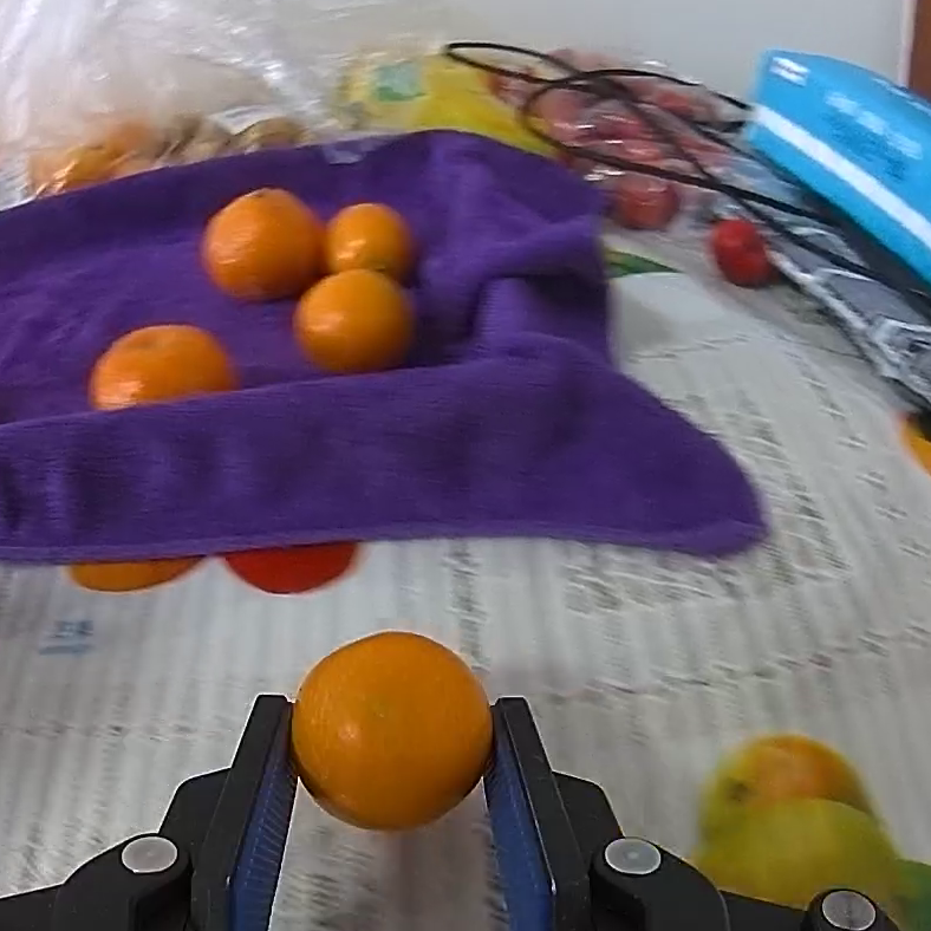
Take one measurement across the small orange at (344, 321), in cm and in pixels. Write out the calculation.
Actual size ≈ 3.5 cm
Edges: (294, 321), (412, 321)
Size in the image = 412 − 294 = 118 px
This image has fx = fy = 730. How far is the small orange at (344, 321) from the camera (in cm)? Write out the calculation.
Depth = focal length × actual size ÷ size in the image = 730 × 3.5 ÷ 118 = 21.7 cm
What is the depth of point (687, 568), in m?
0.164
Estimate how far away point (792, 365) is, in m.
0.211
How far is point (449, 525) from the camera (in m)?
0.175
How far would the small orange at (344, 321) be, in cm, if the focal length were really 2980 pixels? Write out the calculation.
Depth = focal length × actual size ÷ size in the image = 2980 × 3.5 ÷ 118 = 88.4 cm
